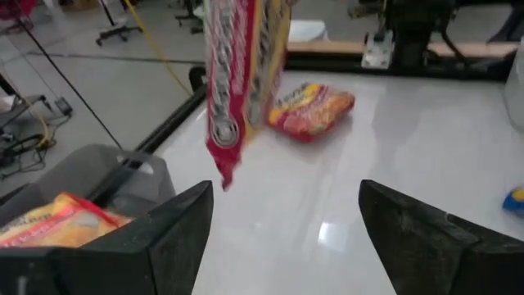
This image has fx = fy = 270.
If the hand keeps moving straight where it points, how far until the fingertips are level with the red packet located at (248, 23)? Tell me briefly. -> About 3.7 cm along the axis.
Move the end effector until it points at the red packet located at (248, 23) — how far in each direction, sideways and vertical? Answer in a sentence. -> Slide 1.7 cm left and 6.8 cm up.
